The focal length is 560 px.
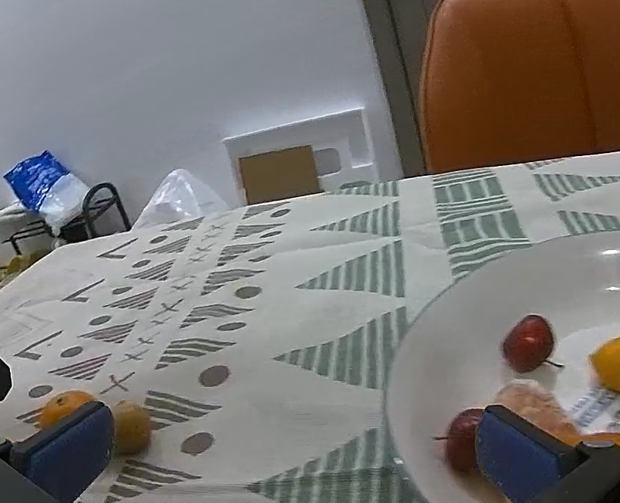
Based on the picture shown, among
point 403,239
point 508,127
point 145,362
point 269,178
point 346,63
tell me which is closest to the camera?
point 145,362

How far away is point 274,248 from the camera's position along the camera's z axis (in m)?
0.46

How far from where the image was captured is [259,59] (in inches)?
66.96

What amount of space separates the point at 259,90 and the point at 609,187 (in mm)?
1475

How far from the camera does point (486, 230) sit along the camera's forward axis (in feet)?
1.26

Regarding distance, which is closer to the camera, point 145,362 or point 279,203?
point 145,362

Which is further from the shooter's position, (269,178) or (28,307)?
(269,178)

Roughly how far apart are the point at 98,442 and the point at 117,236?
51.7 centimetres

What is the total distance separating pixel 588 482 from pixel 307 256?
354 mm

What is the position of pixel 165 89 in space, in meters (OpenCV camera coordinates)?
(-0.477, -0.542, 1.796)

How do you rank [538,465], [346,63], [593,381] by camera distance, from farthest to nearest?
[346,63] → [593,381] → [538,465]

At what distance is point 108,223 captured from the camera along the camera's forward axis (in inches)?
78.20

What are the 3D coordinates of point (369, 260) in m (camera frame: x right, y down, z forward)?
(0.041, 0.006, 0.391)

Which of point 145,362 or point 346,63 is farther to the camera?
point 346,63

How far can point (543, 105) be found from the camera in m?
0.69

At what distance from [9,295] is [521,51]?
68.3 centimetres

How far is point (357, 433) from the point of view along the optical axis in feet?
0.82

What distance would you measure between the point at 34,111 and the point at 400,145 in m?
1.34

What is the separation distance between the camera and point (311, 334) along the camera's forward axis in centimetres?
32.9

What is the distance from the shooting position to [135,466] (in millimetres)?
268

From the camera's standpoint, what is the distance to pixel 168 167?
75.75 inches

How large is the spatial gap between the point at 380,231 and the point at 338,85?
135.6cm

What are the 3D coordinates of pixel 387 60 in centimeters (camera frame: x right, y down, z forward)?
(23.4, -57.0, 162.0)
